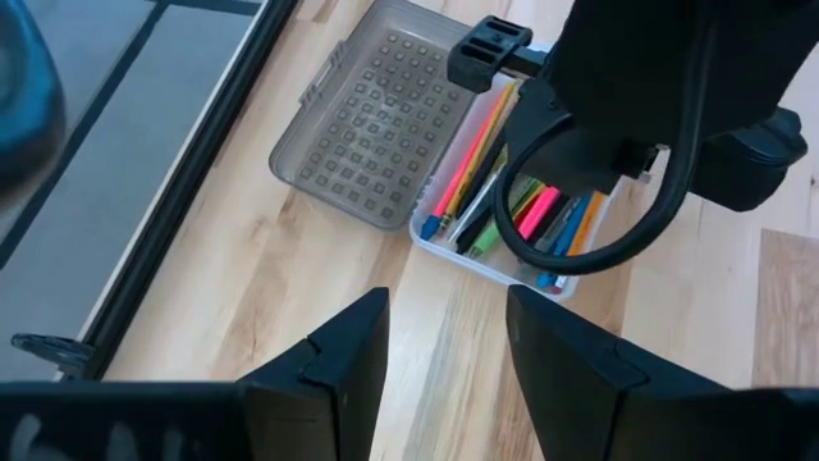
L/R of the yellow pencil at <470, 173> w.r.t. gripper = right
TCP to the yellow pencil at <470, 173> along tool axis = 0.262 m
